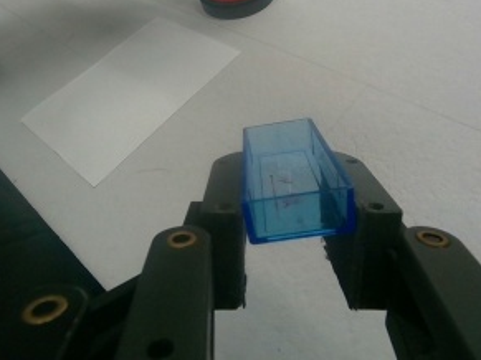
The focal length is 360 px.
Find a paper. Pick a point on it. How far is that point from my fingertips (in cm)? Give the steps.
Where the fingertips would meet: pixel (280, 182), depth ≈ 11.2 cm
Paper: pixel (108, 109), depth ≈ 27.0 cm
Ahead = object depth - fingertip depth = 27.0 - 11.2 = 15.8 cm
Right of the fingertips ≈ -11.7 cm
Down from the fingertips ≈ -4.5 cm
Straight-line distance = √(ahead² + right² + down²) = √(15.8² + (-11.7)² + (-4.5)²) = 20.2 cm
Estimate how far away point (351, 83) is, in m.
0.244
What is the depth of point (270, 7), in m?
0.309
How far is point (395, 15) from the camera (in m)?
0.276
